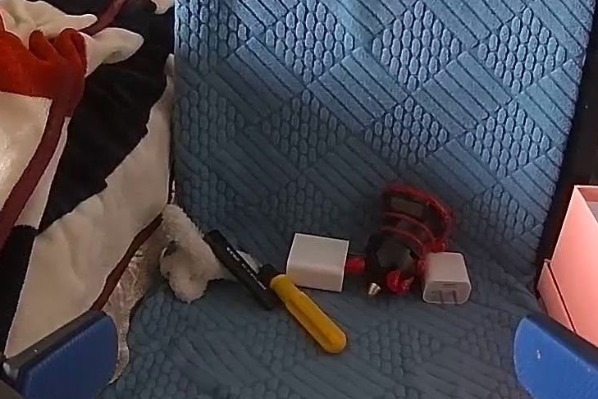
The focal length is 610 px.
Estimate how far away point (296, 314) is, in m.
0.512
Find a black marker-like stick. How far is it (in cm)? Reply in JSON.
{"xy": [243, 267], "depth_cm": 52.5}
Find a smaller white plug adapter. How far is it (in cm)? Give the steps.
Position in the image: (445, 291)
Opposite edges: (446, 252), (446, 304)
Size in the image = 304 - 252 = 52 px
Real size ~ 4.9 cm
Depth = focal length * real size / size in the image = 610 * 4.9 / 52 = 57.5 cm
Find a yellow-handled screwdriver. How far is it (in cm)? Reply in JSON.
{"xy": [312, 314], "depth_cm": 50.2}
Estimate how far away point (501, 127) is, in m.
0.528
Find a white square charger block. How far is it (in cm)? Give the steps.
Position in the image: (317, 263)
Opposite edges: (287, 258), (344, 267)
Size in the image = sqrt((344 - 287)**2 + (267 - 258)**2) = 58 px
Real size ~ 5.2 cm
Depth = focal length * real size / size in the image = 610 * 5.2 / 58 = 54.7 cm
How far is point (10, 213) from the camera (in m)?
0.324
